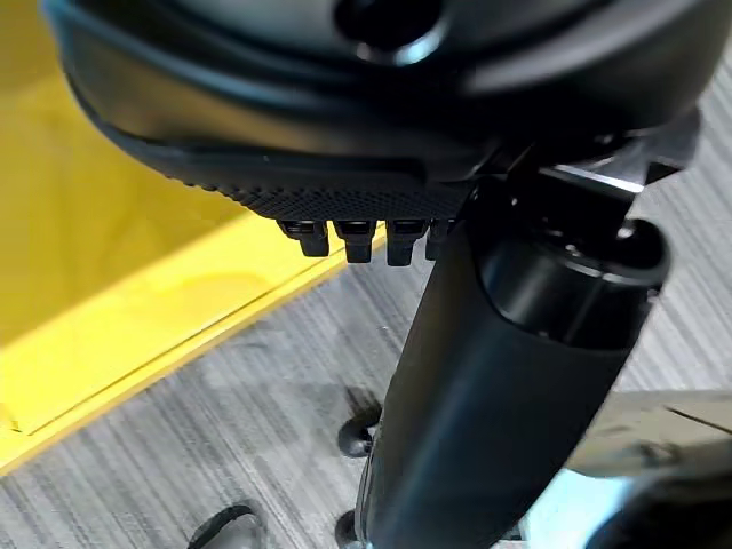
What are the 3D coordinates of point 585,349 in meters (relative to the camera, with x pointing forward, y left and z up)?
(0.062, -0.035, -0.011)

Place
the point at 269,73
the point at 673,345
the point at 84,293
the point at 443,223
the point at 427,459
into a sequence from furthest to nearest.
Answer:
the point at 673,345
the point at 84,293
the point at 443,223
the point at 427,459
the point at 269,73

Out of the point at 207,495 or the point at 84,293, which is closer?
the point at 84,293

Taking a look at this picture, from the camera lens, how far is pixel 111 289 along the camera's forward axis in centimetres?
31.6

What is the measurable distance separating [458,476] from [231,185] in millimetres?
82

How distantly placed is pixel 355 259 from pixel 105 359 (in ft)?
0.948

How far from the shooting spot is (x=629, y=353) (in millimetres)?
65

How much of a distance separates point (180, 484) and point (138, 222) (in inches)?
16.09

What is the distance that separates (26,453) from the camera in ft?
0.954

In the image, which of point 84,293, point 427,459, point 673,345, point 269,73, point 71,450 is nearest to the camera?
point 269,73

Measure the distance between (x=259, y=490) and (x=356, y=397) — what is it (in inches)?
7.79

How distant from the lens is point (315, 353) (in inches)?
22.48

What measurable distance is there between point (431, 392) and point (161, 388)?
22.92 inches

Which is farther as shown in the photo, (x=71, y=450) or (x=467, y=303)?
(x=71, y=450)

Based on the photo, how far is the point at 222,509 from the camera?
0.528 m

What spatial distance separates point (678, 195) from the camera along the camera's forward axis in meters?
0.727

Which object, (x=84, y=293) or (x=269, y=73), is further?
(x=84, y=293)

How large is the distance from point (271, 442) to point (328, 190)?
56.4 centimetres

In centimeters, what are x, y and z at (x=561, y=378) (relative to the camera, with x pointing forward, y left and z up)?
(6.4, -3.2, -1.6)

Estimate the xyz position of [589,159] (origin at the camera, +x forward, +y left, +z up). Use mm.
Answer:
(57, -33, 21)

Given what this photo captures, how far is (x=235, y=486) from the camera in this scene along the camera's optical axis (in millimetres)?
534

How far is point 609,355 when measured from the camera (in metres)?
0.062

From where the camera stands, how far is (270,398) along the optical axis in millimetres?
554
